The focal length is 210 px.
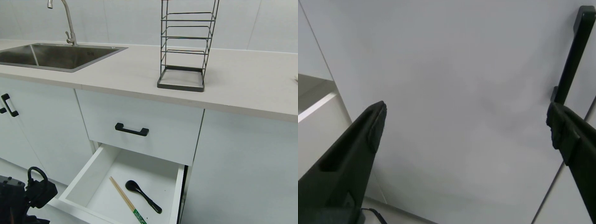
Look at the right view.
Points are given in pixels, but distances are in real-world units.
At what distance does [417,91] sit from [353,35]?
0.368 ft

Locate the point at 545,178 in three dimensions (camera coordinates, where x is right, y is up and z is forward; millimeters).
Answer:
(157, -106, 331)

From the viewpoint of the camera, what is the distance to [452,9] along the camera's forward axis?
8.61 inches

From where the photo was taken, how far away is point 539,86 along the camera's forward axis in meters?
0.24

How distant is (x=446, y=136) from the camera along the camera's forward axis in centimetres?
34.6

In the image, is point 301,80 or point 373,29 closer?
point 373,29

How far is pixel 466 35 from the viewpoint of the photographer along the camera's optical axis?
23.1cm

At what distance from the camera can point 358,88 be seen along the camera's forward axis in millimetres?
351

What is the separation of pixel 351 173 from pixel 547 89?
225 millimetres

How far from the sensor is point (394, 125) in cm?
37.7

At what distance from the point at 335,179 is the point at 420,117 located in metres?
0.27

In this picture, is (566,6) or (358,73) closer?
(566,6)

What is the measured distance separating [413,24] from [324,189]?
216 millimetres

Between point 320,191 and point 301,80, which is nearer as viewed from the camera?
point 320,191

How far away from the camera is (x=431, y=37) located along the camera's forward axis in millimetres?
247

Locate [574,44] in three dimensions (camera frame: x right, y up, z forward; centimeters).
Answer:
(11.3, 6.0, 18.2)

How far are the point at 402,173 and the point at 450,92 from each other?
267mm

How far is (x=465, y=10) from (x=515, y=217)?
40.0cm

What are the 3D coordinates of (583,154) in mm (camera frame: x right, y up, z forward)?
(58, -18, 88)

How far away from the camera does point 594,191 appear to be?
0.08m

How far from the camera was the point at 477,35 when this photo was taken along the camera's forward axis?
22.7 cm

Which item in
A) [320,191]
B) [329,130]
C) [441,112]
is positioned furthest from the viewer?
[329,130]

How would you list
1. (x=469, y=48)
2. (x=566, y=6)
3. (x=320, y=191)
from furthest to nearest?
(x=469, y=48) > (x=566, y=6) > (x=320, y=191)
